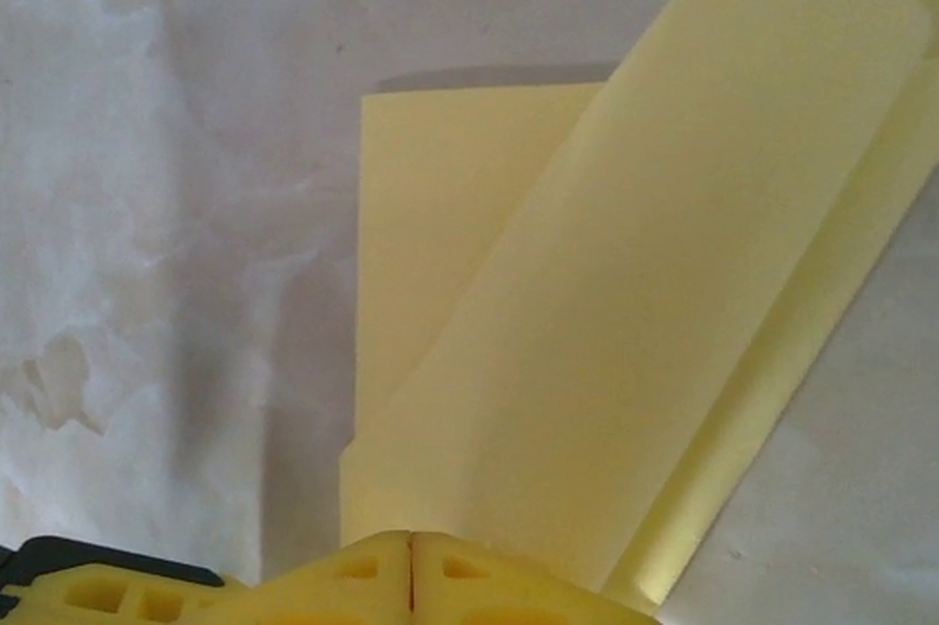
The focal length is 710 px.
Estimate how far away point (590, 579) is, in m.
0.097
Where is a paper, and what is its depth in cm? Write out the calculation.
Location: (588, 341)
Edge pixels: (383, 98), (809, 363)
Apparent span = sqrt((809 - 383)**2 + (363 - 98)**2) = 502 px
Real span ~ 7.1 cm
Distance from the camera = focal length * real span / apparent span = 710 * 7.1 / 502 = 10.0 cm
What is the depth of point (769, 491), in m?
0.082
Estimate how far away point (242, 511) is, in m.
0.148
